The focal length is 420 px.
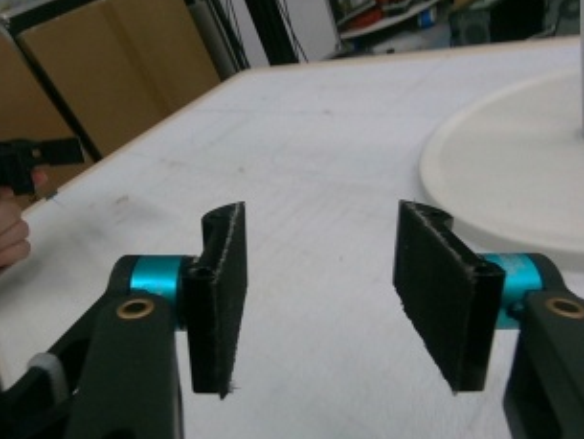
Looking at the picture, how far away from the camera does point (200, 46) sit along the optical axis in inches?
83.32

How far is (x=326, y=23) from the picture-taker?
260.4 centimetres

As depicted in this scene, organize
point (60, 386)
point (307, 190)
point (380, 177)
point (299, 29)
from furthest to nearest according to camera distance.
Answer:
1. point (299, 29)
2. point (307, 190)
3. point (380, 177)
4. point (60, 386)

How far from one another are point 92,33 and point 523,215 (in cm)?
204.9

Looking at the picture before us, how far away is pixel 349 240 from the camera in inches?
10.65

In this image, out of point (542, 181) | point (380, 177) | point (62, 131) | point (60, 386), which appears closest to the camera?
point (60, 386)

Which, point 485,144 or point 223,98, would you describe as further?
point 223,98

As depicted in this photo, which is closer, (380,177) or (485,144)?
(485,144)

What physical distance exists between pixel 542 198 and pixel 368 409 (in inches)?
5.60

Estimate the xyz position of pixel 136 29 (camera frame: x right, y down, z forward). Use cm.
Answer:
(-72.2, -88.3, 191.1)

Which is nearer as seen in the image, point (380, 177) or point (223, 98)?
point (380, 177)

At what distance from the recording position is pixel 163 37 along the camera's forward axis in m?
1.990

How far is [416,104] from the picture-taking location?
0.395 metres

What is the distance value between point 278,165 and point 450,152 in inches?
6.43

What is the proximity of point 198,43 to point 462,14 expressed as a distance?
1250 millimetres

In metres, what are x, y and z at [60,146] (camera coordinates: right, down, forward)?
(-0.198, -0.062, 0.349)

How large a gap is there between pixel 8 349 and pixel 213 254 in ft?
1.067

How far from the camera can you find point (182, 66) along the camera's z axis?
2079 mm

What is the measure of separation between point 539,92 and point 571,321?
11.77 inches

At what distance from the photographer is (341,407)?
0.599 feet

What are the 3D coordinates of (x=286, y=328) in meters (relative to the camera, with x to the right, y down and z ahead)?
(-0.003, 0.060, 0.230)

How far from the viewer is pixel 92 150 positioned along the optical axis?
1920 millimetres

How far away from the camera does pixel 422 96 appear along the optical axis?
0.403 meters
